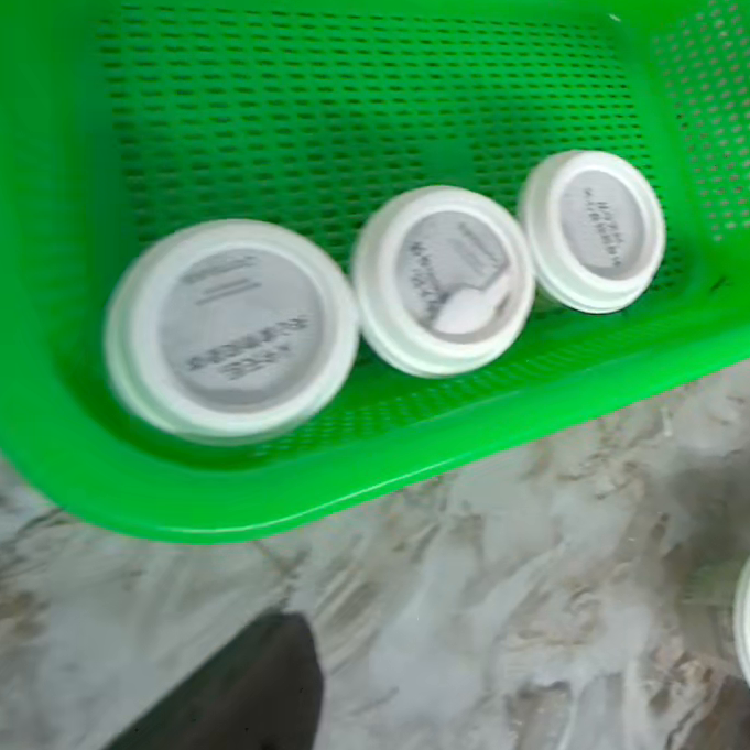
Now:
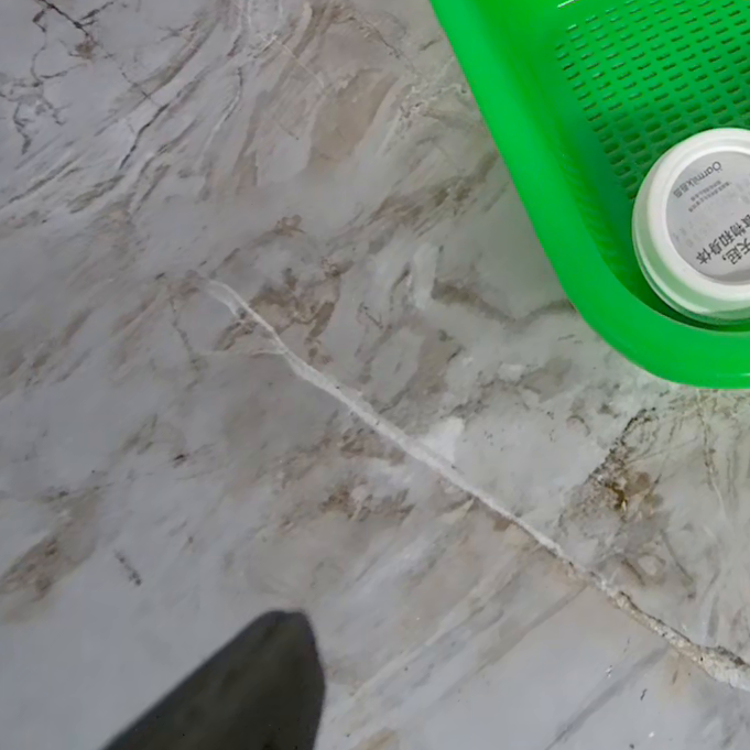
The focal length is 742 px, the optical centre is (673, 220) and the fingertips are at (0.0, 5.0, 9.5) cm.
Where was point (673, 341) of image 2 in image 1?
[105, 467]
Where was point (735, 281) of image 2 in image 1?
[224, 403]
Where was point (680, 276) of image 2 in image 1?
[148, 382]
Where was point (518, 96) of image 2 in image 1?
out of view
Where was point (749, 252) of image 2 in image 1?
[255, 371]
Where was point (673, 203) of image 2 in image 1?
[178, 290]
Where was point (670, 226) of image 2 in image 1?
[162, 316]
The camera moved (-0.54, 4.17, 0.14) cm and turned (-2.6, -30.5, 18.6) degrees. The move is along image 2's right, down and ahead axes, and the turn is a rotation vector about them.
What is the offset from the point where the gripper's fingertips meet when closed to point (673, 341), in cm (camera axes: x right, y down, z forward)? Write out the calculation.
Match in image 1: (105, 467)
Lens distortion: small
With the camera's turn undone = (105, 467) rotated by (2.6, 30.5, -18.6) degrees = (658, 468)
Shift in y = 468 - 341 = 127 px
Pixels from centre = 468 - 220 = 248 px
Depth = (focal length * move down - pixels from centre * move ahead) / shift = (742 * 4.17 - 248 * 0.14) / 127 = (3094.14 - 34.72) / 127 = 3059.42 / 127 = 24.1 cm
Right of the camera ~ 0.0 cm
Down from the camera ~ 3.7 cm
From the fingertips = (right, down, depth) - fingertips = (0.0, 3.7, 24.1) - (0.0, 5.0, 9.5) = (0.0, -1.3, 14.6) cm
Would the fingertips close on that exact spot? no
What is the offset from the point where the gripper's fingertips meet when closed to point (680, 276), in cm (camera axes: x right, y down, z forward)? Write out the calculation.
Match in image 1: (148, 382)
Lens distortion: small
With the camera's turn undone = (148, 382) rotated by (2.6, 30.5, -18.6) degrees = (664, 396)
Shift in y = 396 - 276 = 120 px
Pixels from centre = 396 - 220 = 176 px
Depth = (focal length * move down - pixels from centre * move ahead) / shift = (742 * 4.17 - 176 * 0.14) / 120 = (3094.14 - 24.64) / 120 = 3069.5 / 120 = 25.6 cm
Right of the camera = (x - centre x) * depth / focal length = (680 - 673) * 25.6 / 742 = 0.2 cm
Down from the camera = (y - centre y) * depth / focal length = (276 - 220) * 25.6 / 742 = 1.9 cm
From the fingertips = (right, down, depth) - fingertips = (0.2, 1.9, 25.6) - (0.0, 5.0, 9.5) = (0.2, -3.1, 16.1) cm
Would the fingertips close on that exact spot? no
